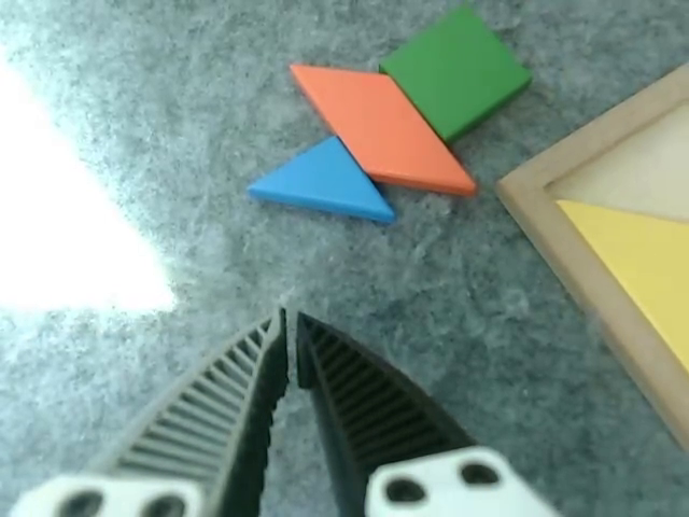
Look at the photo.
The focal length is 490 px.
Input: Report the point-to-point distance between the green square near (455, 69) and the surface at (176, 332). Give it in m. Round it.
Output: 0.11
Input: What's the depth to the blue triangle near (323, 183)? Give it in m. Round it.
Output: 0.14
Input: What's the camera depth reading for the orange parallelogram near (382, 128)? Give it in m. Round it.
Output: 0.14
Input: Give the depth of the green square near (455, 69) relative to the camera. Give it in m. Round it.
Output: 0.14
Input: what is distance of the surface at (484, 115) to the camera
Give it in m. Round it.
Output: 0.14
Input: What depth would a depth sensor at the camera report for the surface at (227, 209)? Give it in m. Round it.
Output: 0.15
